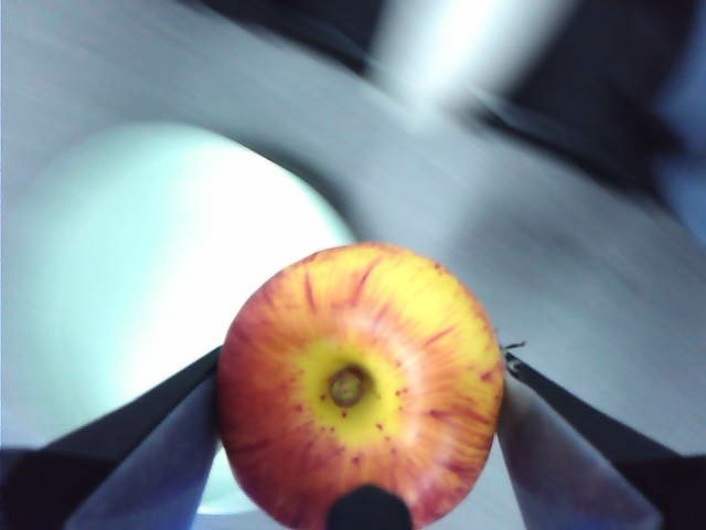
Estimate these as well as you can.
What is the range offset of point [140, 272] behind the red apple at [360, 382]? Round it. 7 inches
The pale green plate at [142, 287] is how far from the camera? Round it. 12 inches
What distance is point [576, 146] from the camera at? Round it. 10 inches
Give the 3D distance separating the red apple at [360, 382] and the pale green plate at [142, 287]. Round it. 9 inches
